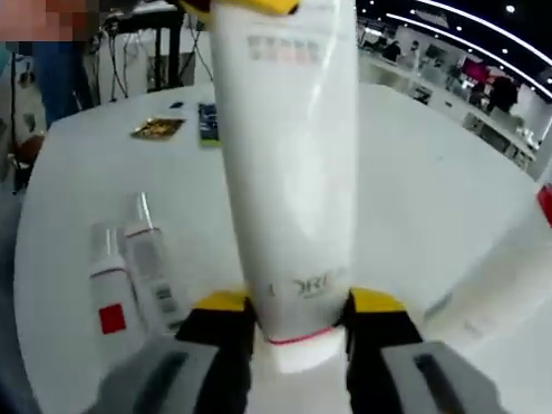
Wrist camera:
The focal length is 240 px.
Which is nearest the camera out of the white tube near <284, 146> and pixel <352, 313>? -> the white tube near <284, 146>
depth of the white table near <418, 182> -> about 27.5 cm
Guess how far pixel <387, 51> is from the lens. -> about 419.0 cm
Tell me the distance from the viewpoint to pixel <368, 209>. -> about 21.9 cm
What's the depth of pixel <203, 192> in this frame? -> about 20.6 cm
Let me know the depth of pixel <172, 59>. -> about 59.1 cm
